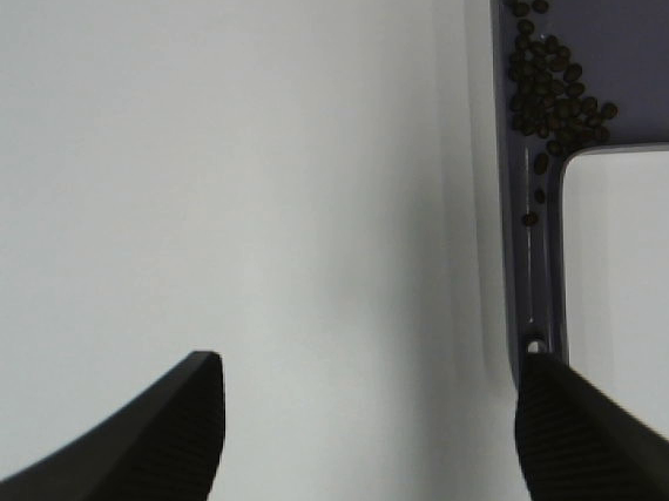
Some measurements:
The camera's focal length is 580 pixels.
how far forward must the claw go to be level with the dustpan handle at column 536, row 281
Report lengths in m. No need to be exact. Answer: 0.21
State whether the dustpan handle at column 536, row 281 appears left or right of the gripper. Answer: right
